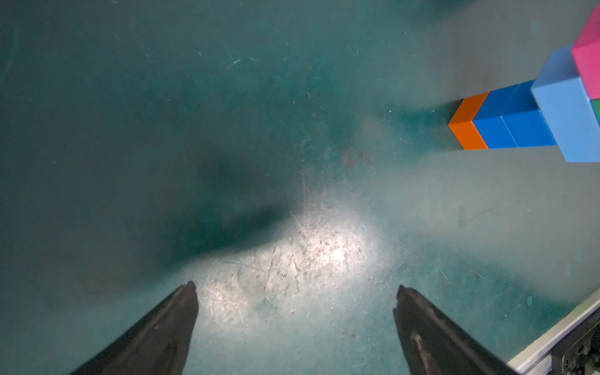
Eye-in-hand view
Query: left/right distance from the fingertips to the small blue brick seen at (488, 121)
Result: right 13.9 cm
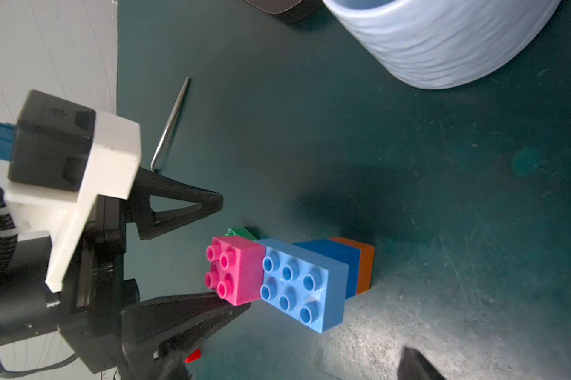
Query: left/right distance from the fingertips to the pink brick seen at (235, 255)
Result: left 3.0 cm
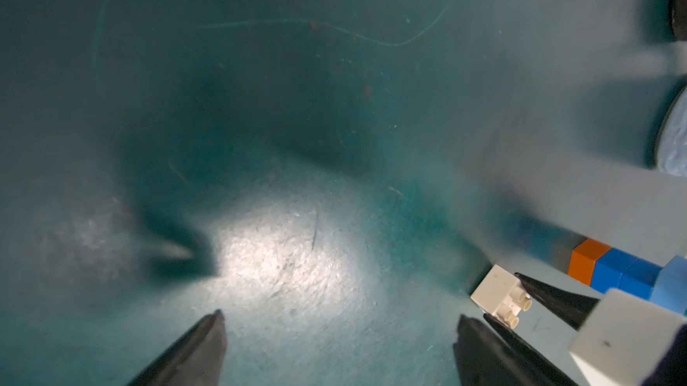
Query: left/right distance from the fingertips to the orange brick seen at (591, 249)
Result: right 24.8 cm
